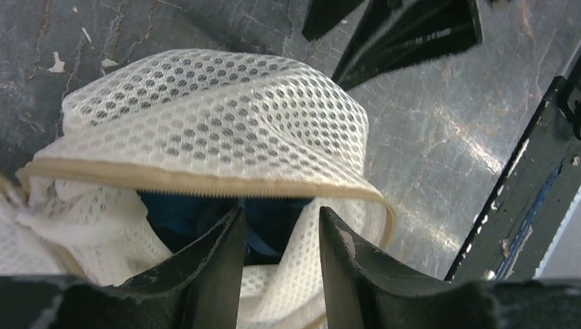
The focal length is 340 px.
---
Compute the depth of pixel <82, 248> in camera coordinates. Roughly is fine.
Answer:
Maybe 137 mm.
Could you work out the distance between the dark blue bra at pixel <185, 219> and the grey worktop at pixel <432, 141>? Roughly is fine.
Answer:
roughly 217 mm
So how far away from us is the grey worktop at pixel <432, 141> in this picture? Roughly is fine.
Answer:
The depth is 292 mm.
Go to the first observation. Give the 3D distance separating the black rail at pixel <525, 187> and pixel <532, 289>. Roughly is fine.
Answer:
Close to 389 mm.
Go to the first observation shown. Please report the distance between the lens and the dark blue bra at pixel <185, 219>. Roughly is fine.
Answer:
That's 184 mm.
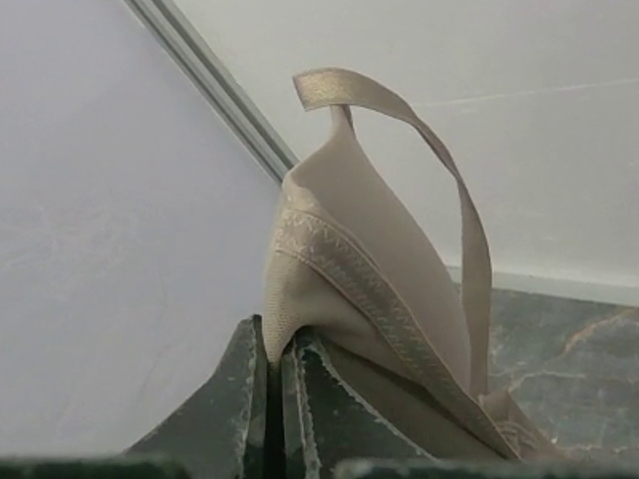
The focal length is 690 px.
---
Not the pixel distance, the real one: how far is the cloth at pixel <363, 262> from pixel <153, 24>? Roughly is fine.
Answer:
675 mm or so.
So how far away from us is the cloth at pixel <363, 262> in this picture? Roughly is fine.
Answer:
Approximately 134 mm.
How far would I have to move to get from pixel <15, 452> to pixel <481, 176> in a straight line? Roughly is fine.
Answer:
About 544 mm apart.
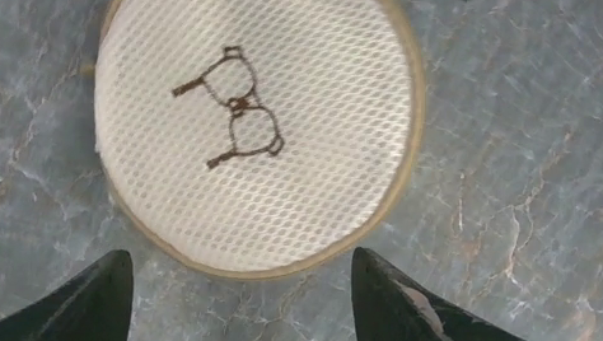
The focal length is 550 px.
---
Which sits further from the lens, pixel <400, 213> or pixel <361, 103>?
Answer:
Pixel <400, 213> is more distant.
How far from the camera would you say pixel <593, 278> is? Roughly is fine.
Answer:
The depth is 342 mm.
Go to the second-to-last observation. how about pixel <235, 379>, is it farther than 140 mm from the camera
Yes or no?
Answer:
no
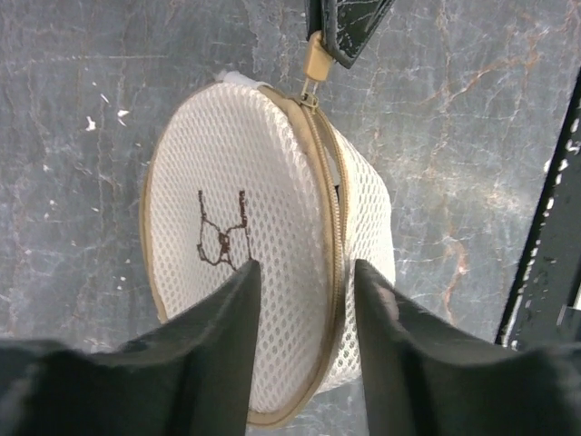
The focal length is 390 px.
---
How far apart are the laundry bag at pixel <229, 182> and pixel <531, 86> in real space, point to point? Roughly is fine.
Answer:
roughly 272 mm
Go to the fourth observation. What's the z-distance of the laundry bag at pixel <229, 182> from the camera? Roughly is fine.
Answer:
Looks like 173 mm.
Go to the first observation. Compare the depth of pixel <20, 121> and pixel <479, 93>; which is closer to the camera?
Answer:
Pixel <20, 121> sits closer.
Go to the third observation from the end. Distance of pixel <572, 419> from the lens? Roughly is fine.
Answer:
621 mm from the camera.
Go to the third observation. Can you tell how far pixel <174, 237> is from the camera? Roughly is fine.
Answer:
Its depth is about 258 mm.
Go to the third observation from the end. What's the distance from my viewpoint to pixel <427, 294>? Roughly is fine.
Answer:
About 149 mm.
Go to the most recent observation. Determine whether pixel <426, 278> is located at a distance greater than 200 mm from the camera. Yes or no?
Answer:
yes
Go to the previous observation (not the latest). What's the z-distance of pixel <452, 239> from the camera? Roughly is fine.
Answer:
328 mm, roughly.
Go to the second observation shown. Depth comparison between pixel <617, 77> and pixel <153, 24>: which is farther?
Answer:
That's pixel <153, 24>.
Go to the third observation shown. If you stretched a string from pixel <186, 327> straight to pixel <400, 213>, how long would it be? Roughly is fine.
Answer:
approx 139 mm
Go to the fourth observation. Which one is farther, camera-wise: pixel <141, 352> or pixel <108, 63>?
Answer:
Pixel <108, 63> is the farther one.
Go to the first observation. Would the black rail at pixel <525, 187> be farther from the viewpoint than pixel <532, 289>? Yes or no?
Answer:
yes
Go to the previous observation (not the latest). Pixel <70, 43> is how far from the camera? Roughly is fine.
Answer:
That's 292 mm.
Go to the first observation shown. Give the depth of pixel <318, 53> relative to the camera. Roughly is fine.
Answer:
Approximately 239 mm.
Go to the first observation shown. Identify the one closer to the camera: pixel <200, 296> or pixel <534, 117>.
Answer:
Pixel <200, 296> is closest.
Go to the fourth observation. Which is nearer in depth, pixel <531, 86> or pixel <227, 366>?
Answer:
Pixel <227, 366>, it seems.
